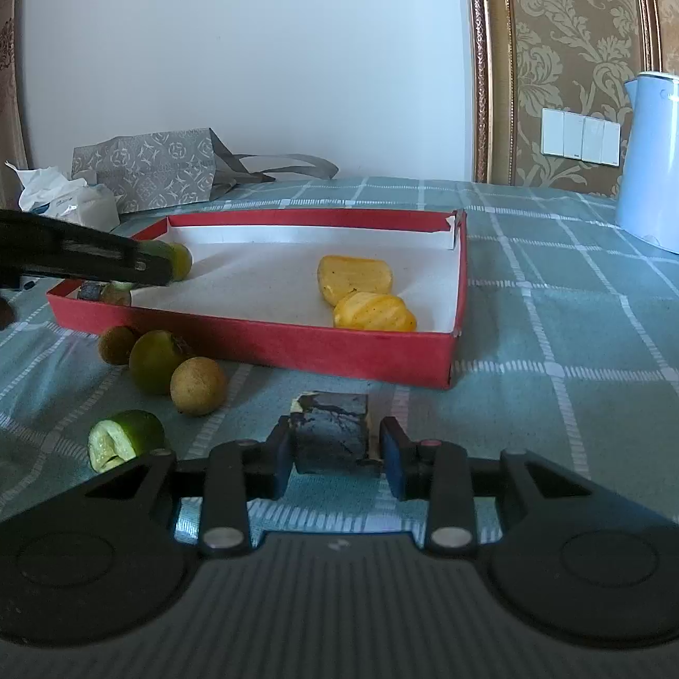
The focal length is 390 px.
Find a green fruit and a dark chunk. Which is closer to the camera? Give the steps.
Green fruit: at (156, 361), depth ≈ 19.5 cm
Dark chunk: at (332, 427), depth ≈ 12.9 cm
Depths: 12.9 < 19.5
Closer to the camera: dark chunk
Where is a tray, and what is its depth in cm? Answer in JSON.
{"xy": [266, 340], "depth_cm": 20.9}
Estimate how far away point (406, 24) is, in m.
0.60
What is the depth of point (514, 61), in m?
0.52
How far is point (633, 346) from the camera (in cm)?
21.4
